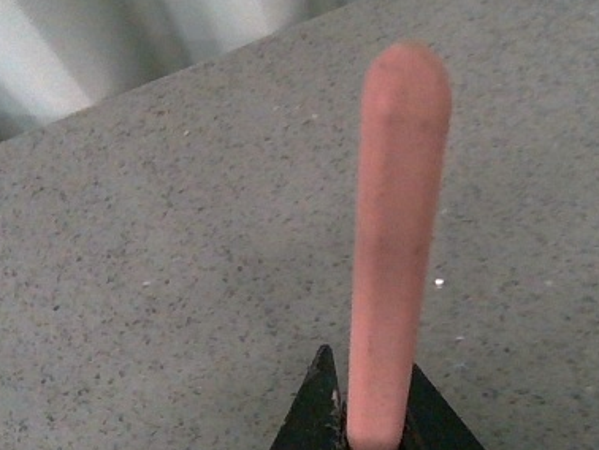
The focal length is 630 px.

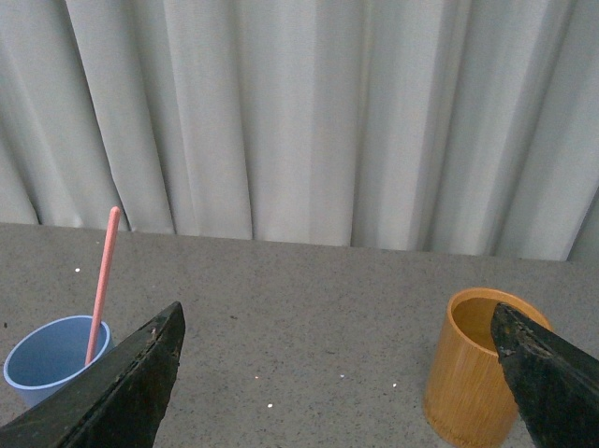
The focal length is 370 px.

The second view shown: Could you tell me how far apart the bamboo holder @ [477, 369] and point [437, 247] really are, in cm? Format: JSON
{"value_cm": 38.2}
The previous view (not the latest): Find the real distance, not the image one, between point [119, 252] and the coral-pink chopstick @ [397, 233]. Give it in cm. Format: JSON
{"value_cm": 26.9}
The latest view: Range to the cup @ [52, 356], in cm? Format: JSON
{"value_cm": 34.6}
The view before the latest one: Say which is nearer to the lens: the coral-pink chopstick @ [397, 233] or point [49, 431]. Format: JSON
{"value": "coral-pink chopstick @ [397, 233]"}
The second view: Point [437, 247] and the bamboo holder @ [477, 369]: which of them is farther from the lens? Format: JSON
{"value": "point [437, 247]"}
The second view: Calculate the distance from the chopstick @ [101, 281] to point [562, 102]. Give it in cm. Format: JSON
{"value_cm": 62.2}
